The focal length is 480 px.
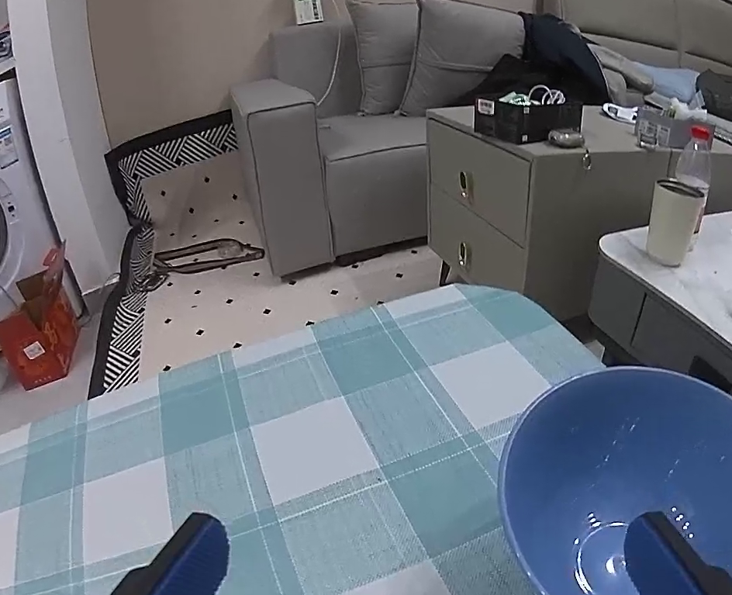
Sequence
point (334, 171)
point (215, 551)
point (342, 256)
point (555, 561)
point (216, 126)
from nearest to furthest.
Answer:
point (215, 551)
point (555, 561)
point (334, 171)
point (342, 256)
point (216, 126)

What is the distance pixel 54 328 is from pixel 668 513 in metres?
1.443

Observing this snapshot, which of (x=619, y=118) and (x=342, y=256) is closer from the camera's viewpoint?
(x=619, y=118)

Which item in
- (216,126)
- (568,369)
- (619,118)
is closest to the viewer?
(568,369)

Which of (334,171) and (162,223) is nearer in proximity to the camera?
(334,171)

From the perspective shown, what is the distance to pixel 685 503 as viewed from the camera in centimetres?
21.0

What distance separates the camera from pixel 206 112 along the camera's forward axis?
1.746 metres

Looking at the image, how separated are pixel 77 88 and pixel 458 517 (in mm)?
1670

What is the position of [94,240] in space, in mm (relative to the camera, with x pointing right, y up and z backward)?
(-872, 215, -1345)

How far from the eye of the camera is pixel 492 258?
0.950 meters

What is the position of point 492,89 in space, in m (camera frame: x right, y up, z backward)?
(0.395, 0.713, -1.457)

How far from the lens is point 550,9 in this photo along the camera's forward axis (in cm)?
181.8

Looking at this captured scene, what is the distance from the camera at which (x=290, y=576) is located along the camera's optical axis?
0.240 metres

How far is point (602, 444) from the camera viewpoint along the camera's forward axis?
0.236 m

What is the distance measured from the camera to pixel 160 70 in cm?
159.3

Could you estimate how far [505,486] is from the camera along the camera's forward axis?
7.26 inches

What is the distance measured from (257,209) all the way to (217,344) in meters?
0.394

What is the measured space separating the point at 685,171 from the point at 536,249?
310 mm

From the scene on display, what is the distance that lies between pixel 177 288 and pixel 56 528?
1269mm

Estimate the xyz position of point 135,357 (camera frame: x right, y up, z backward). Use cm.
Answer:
(-63.2, -13.8, -118.3)

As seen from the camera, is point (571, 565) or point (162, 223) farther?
point (162, 223)

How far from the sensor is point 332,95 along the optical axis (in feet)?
5.621

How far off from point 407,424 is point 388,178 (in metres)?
1.066
